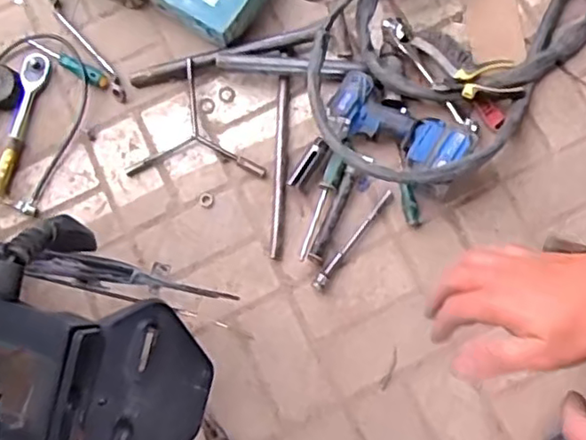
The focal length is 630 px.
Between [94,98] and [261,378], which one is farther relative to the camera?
[94,98]

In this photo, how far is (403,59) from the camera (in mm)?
1088

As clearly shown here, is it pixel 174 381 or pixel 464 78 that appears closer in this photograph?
pixel 174 381

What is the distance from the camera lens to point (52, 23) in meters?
1.13

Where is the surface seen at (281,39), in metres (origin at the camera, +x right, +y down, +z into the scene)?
(-0.021, -0.310, 1.077)

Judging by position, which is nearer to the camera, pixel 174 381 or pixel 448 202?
pixel 174 381

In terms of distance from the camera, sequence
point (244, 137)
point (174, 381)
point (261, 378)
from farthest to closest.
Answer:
point (244, 137)
point (261, 378)
point (174, 381)

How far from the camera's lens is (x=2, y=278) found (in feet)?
1.30

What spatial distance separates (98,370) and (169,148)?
70.4 cm

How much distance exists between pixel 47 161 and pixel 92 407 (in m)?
0.77

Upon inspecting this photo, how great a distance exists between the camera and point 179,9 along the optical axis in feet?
3.45

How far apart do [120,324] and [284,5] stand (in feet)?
2.84

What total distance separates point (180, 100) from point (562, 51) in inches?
26.11

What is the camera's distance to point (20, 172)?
3.553 feet

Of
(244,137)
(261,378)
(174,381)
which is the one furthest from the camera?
(244,137)

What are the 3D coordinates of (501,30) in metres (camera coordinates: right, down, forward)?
(0.372, -0.339, 1.122)

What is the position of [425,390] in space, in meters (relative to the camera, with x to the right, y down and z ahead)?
(0.208, 0.268, 0.984)

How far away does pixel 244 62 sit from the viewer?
1.04 metres

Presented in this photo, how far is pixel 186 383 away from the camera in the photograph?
45.9cm

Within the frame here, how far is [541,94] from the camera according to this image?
3.530 ft

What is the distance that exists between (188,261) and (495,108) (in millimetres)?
575

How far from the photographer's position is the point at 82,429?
1.318 ft

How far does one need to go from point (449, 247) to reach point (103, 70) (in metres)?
0.66
